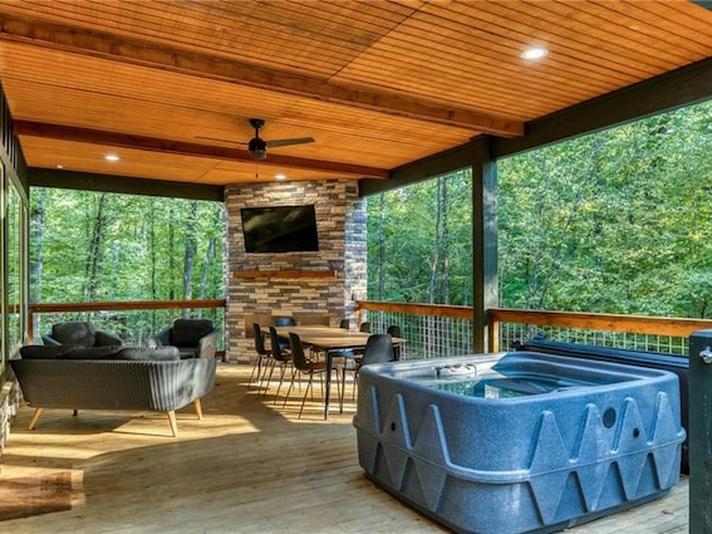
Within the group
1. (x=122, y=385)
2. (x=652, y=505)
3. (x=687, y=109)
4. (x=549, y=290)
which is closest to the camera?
(x=652, y=505)

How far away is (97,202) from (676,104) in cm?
1329

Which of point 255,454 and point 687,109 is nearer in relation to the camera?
point 255,454

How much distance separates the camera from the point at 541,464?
2589 mm

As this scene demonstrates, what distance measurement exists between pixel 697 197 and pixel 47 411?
10.0m

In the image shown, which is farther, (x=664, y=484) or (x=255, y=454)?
(x=255, y=454)

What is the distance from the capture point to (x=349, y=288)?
8.38 metres

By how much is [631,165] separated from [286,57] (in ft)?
27.0

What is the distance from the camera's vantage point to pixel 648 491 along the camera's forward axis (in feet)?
9.96

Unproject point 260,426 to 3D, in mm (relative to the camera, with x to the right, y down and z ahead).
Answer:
(-865, 1445, 4759)

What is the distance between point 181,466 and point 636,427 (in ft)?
9.67

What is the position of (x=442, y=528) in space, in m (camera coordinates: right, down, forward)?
(0.45, 1.36, 2.73)

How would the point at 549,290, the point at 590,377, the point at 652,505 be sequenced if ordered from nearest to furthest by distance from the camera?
the point at 652,505
the point at 590,377
the point at 549,290

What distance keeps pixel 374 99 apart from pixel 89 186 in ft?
18.4

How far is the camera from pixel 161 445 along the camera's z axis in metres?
4.21

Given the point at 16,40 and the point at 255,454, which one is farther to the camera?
the point at 255,454

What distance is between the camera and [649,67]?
412 cm

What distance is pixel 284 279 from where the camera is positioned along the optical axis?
8.45 meters

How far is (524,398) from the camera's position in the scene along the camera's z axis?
262 cm

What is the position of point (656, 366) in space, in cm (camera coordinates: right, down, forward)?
(212, 70, 371)

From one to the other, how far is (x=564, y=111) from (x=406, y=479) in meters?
3.90

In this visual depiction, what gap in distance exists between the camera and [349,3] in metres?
3.08

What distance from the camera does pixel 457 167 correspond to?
21.8 feet
